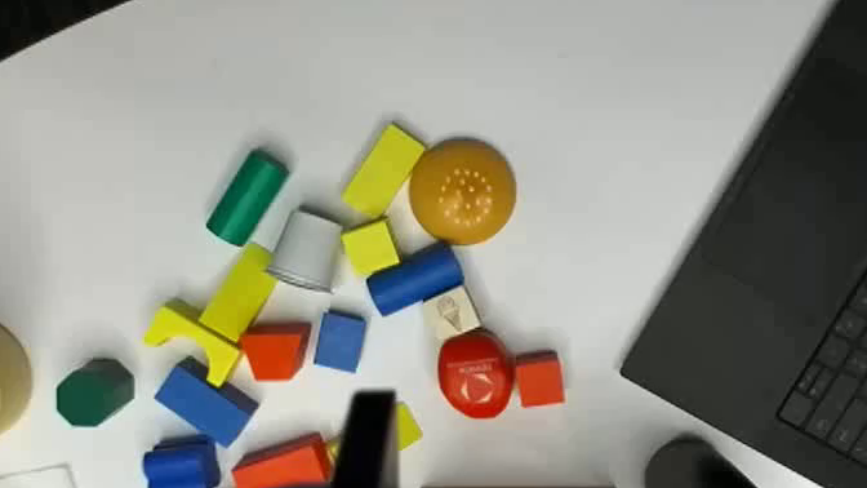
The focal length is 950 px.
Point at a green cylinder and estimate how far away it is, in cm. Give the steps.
Location: (261, 176)
Endpoints: (222, 239), (273, 157)
Size in pixels = √((273 − 222)² + (239 − 157)²) = 97 px
Real size ≈ 6.4 cm
Distance from the camera = focal length × real size ÷ size in pixels = 950 × 6.4 ÷ 97 = 62.7 cm
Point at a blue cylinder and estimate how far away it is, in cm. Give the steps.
Location: (427, 275)
Endpoints: (372, 297), (457, 260)
Size in pixels = √((457 − 372)² + (297 − 260)²) = 93 px
Real size ≈ 6.2 cm
Distance from the camera = focal length × real size ÷ size in pixels = 950 × 6.2 ÷ 93 = 63.3 cm
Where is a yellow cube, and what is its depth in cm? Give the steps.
Location: (387, 165)
Endpoints: (357, 211), (407, 134)
Size in pixels = √((407 − 357)² + (211 − 134)²) = 92 px
Real size ≈ 6.1 cm
Distance from the camera = focal length × real size ÷ size in pixels = 950 × 6.1 ÷ 92 = 63.0 cm
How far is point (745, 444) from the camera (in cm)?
67.7
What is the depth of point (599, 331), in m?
0.664
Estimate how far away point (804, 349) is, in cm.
66.4
